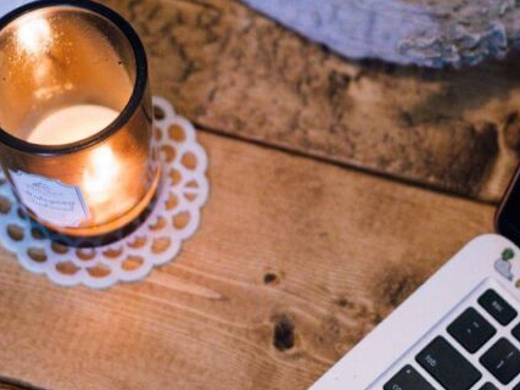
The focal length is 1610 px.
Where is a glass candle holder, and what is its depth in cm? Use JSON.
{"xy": [70, 116], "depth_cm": 73.7}
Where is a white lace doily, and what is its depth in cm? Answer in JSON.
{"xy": [127, 249], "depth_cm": 74.1}
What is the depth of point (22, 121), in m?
0.733
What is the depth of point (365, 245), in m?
0.747
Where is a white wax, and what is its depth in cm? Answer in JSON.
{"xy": [71, 124], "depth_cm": 73.5}
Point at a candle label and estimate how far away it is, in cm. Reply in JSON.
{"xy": [50, 199], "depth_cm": 69.0}
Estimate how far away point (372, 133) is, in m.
0.769
